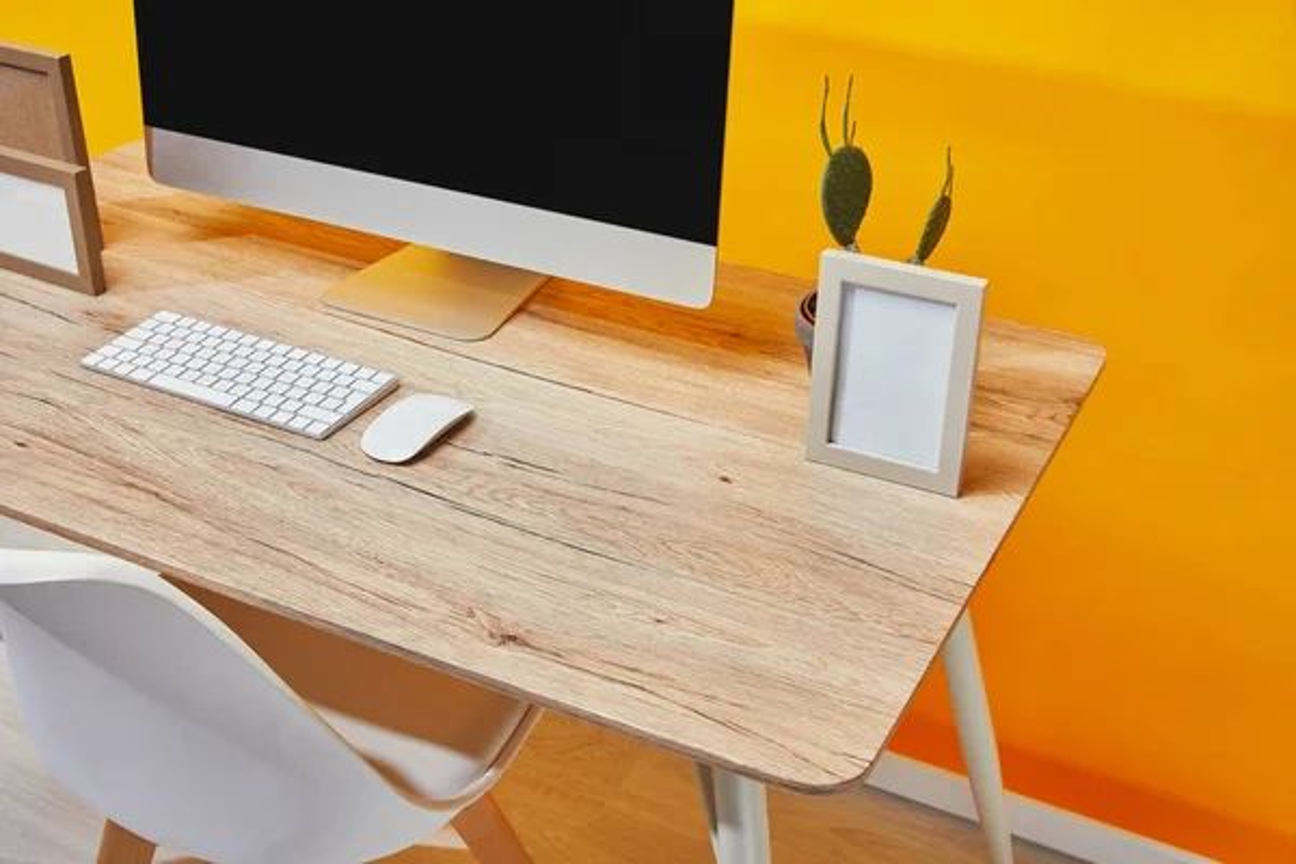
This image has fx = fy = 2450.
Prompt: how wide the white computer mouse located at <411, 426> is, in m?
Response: 0.049 meters

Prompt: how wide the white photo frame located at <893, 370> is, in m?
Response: 0.143 meters

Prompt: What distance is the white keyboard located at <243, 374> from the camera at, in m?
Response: 2.309 meters

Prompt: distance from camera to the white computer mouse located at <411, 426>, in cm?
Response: 222.1 centimeters

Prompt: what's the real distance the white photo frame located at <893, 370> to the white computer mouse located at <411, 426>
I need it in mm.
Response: 440 millimeters

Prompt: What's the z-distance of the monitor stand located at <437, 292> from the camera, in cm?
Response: 245.3 centimeters

